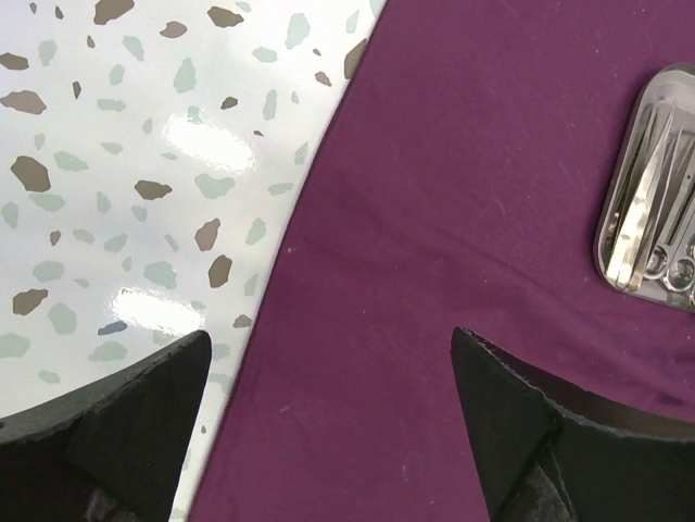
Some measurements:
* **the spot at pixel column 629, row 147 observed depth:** 296 millimetres
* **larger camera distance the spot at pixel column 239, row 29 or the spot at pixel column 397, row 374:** The spot at pixel column 397, row 374
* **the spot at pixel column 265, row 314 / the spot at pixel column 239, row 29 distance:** 169 millimetres
